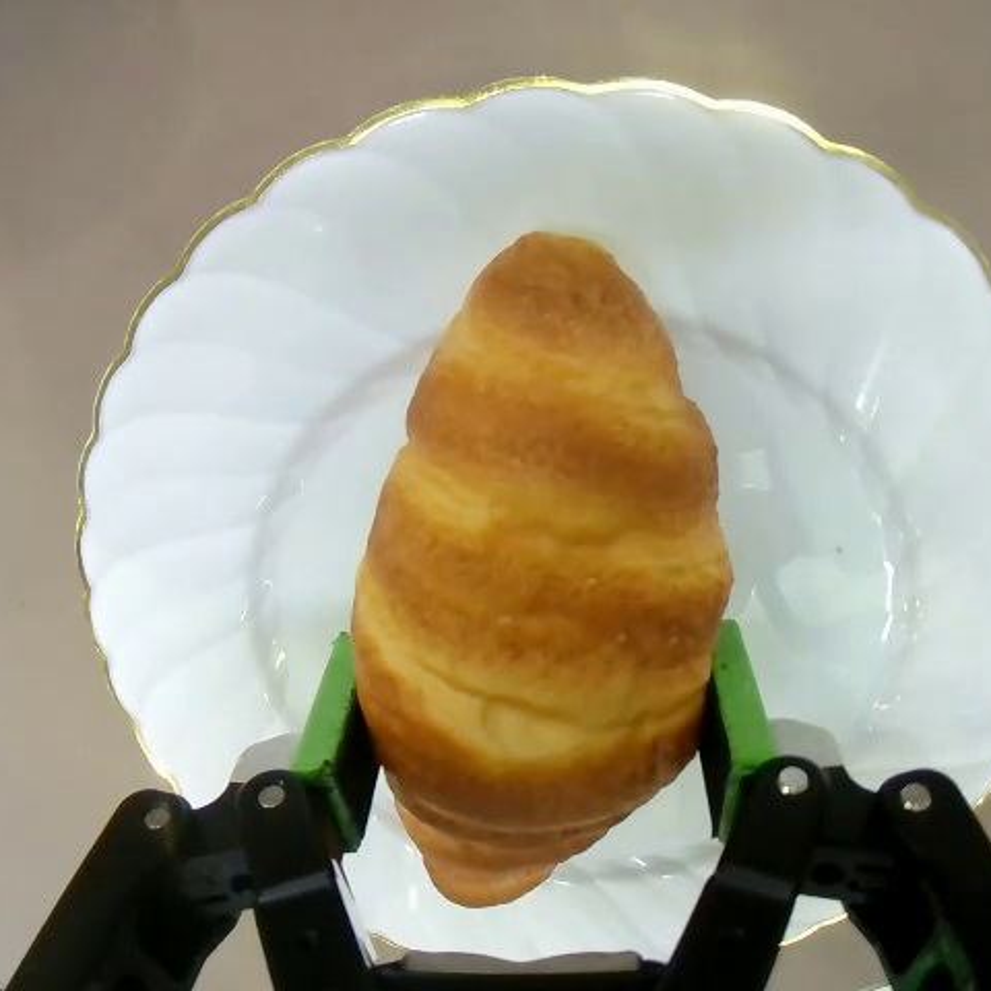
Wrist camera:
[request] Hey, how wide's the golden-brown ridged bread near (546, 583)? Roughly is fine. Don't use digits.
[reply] six centimetres
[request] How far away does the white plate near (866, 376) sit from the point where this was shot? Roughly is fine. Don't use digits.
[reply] twelve centimetres
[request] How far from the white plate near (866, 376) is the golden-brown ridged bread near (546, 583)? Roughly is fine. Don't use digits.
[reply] seven centimetres
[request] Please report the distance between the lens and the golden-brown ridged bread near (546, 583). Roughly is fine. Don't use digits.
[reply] ten centimetres
